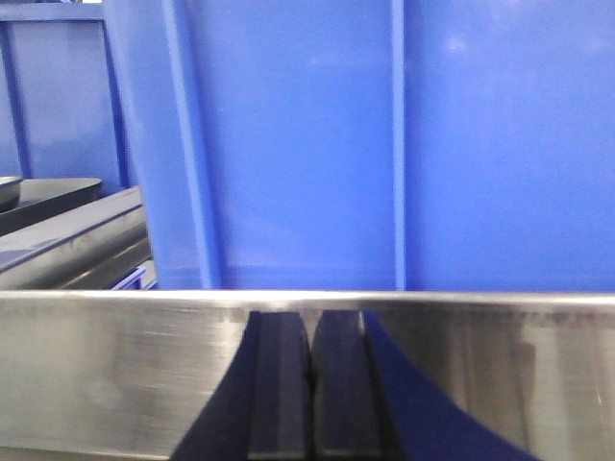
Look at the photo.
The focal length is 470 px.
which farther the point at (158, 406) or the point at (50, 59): The point at (50, 59)
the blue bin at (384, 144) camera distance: 17.0 cm
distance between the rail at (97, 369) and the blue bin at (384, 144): 14.2 cm
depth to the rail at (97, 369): 18.9 cm
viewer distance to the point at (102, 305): 18.7 cm
